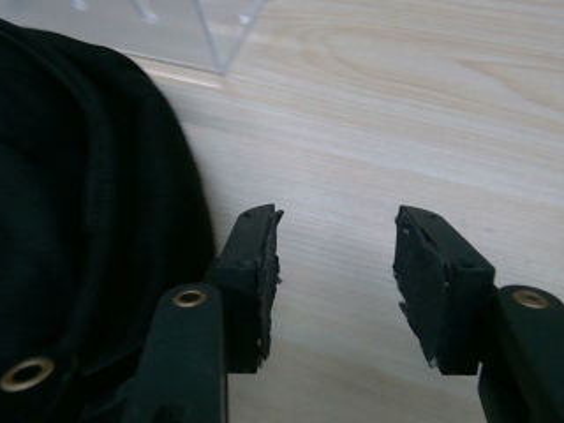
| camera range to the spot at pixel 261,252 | 3.2 in |
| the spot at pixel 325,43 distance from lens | 7.9 in |
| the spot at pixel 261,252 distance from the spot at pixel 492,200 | 4.6 in |
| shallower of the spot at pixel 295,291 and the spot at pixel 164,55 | the spot at pixel 295,291 |
